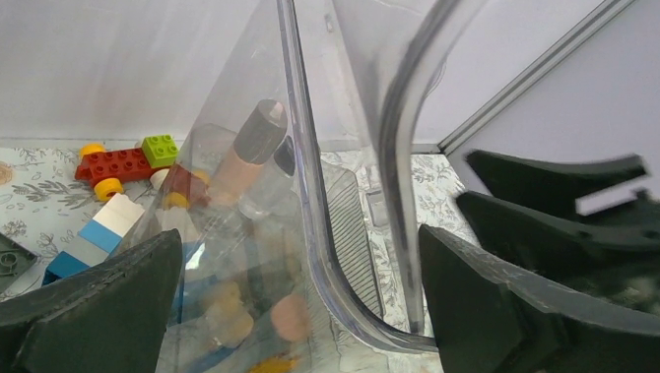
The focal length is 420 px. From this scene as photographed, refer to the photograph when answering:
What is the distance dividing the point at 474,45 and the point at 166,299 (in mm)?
698

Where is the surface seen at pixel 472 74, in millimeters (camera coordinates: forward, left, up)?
(789, -260, 206)

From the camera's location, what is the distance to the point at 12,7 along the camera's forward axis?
32.3 centimetres

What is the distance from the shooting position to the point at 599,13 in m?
0.78

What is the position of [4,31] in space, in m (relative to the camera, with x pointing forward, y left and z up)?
(0.336, 0.274, 0.131)

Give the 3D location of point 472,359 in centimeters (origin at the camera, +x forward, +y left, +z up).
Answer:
(10.3, -3.4, -4.1)

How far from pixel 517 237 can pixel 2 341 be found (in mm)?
290

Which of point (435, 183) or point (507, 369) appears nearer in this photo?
point (507, 369)

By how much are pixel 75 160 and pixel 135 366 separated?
0.42 metres

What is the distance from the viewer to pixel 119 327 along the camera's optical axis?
0.10 meters

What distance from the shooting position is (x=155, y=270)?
0.12 metres

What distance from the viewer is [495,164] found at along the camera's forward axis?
13.33 inches

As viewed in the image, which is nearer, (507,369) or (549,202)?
(507,369)

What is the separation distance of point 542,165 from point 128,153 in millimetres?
410

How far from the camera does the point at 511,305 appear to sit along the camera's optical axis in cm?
8.4

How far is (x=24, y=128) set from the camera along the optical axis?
428 millimetres

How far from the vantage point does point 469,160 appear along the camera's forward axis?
1.138 ft

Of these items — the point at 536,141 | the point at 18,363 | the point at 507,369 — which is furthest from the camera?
the point at 536,141

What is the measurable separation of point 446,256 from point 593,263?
20.1 centimetres

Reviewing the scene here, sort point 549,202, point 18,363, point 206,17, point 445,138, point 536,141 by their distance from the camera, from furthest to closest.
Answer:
point 445,138 > point 536,141 > point 206,17 > point 549,202 > point 18,363

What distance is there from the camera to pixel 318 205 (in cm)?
14.1

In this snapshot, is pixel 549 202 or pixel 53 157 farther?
pixel 53 157

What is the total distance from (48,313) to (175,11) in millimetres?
389
